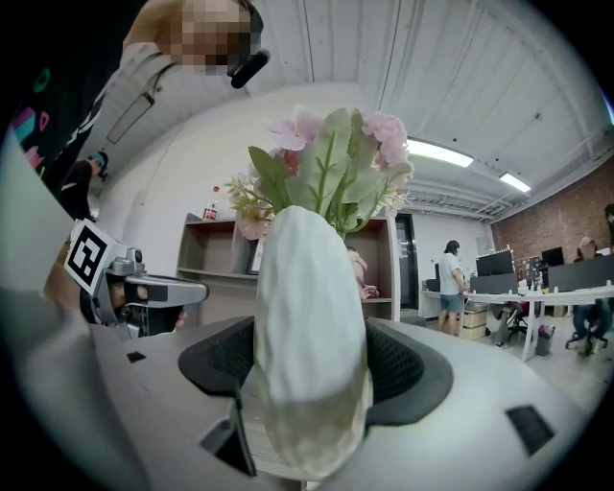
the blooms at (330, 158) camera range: 9.7 cm.
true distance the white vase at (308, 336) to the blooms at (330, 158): 11.8 cm.
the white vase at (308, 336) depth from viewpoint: 7.3 cm.
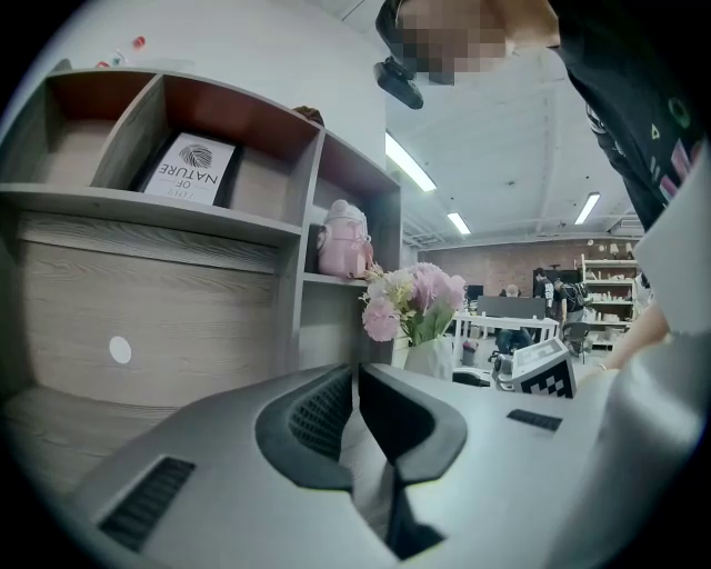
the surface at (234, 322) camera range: 29.2 cm.
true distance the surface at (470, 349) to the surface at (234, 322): 337.8 cm.
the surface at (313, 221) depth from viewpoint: 42.1 cm.
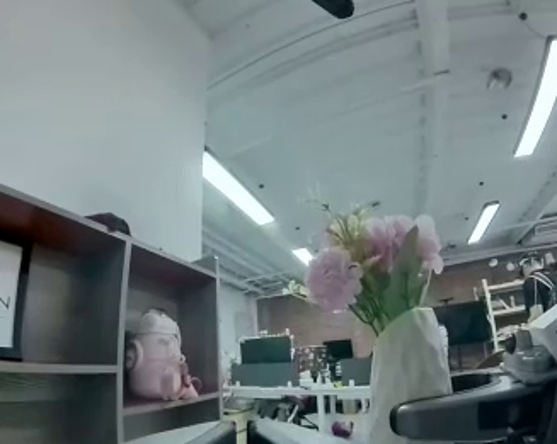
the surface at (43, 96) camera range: 40.4 cm.
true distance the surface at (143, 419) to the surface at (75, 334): 24.5 cm.
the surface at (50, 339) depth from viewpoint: 29.9 cm.
